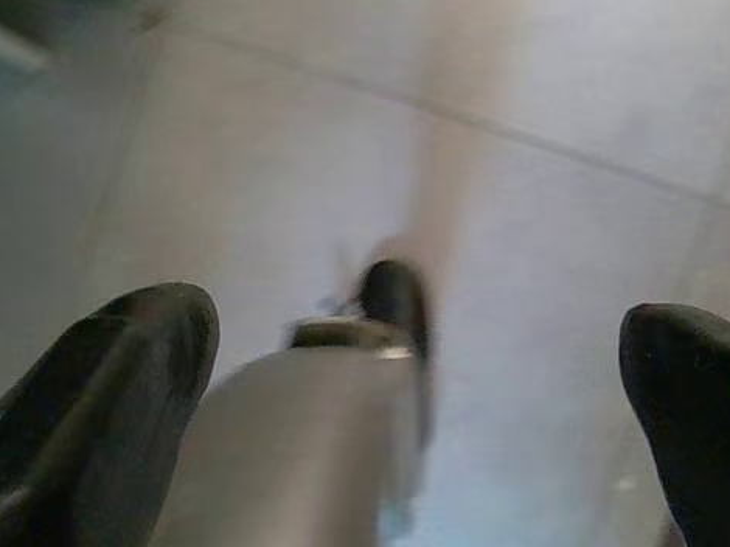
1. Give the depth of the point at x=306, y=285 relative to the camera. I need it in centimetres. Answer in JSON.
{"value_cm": 65}
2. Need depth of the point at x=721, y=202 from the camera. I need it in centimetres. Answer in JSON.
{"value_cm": 58}
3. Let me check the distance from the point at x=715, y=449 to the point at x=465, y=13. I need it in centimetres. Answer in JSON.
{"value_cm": 59}
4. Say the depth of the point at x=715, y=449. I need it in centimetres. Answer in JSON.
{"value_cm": 8}
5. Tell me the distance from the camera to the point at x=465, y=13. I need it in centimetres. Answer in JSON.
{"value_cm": 60}
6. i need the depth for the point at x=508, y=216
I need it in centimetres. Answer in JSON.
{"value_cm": 61}
